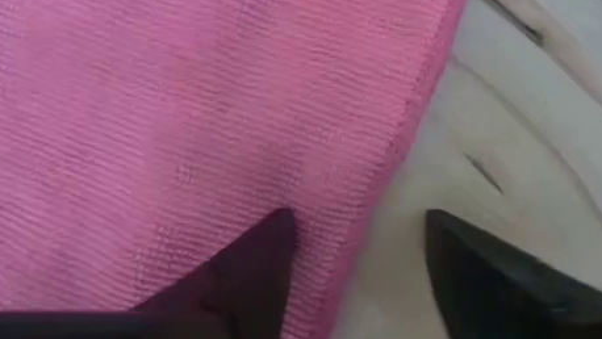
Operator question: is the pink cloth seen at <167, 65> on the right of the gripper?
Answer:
no
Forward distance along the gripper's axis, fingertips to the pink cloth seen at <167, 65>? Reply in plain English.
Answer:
Looks like 7 millimeters.
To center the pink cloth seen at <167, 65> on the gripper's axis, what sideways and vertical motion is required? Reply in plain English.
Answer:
Shift 47 millimeters left and 39 millimeters up.
